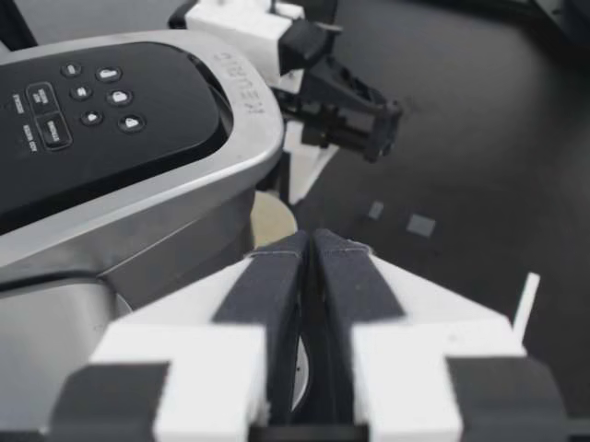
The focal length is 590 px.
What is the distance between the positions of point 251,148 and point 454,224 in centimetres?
33.8

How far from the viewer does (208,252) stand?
0.27m

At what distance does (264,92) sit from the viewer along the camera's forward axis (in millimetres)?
260

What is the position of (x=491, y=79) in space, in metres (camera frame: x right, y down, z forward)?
(0.187, -0.145, 0.617)

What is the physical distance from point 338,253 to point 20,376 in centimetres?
16.0

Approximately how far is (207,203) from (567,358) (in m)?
0.36

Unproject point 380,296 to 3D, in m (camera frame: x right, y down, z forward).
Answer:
(0.009, 0.011, 0.078)

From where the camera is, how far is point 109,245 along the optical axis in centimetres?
22.3

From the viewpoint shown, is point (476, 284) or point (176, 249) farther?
point (476, 284)

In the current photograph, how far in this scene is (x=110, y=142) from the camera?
0.23 meters

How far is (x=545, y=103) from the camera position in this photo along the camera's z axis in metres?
0.60

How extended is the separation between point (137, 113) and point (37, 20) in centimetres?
26.4

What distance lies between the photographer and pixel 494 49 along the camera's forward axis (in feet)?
2.09

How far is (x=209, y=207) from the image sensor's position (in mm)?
242

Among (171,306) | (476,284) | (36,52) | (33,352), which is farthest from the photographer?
(476,284)

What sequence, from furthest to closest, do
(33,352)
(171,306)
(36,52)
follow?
1. (36,52)
2. (33,352)
3. (171,306)

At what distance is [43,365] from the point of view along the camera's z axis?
21.0 cm

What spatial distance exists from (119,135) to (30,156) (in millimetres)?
33

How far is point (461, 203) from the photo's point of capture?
549 millimetres

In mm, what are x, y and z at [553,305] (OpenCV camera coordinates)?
(202, 74, 494)

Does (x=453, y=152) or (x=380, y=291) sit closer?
(x=380, y=291)

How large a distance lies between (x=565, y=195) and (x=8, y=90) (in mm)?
471

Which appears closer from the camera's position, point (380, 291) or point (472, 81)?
point (380, 291)
